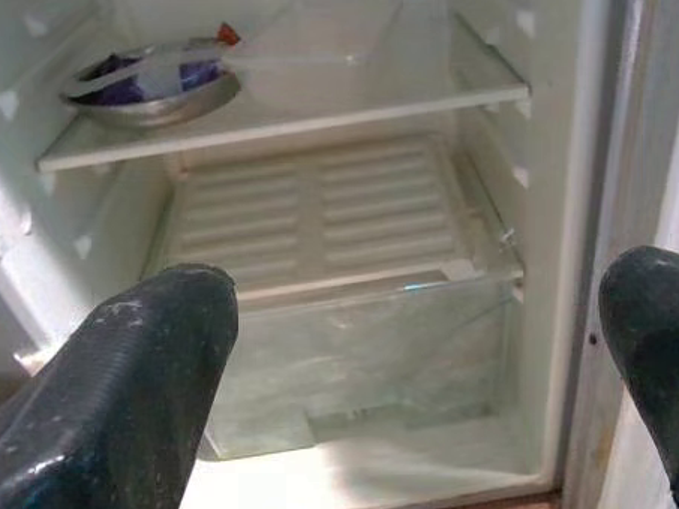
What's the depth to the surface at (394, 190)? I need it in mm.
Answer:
633
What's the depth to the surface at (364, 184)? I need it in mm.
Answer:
649
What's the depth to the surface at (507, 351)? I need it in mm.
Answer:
603
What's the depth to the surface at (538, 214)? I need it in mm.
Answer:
468
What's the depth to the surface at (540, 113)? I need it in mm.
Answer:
429
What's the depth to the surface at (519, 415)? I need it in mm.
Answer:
630
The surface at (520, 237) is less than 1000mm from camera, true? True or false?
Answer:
true
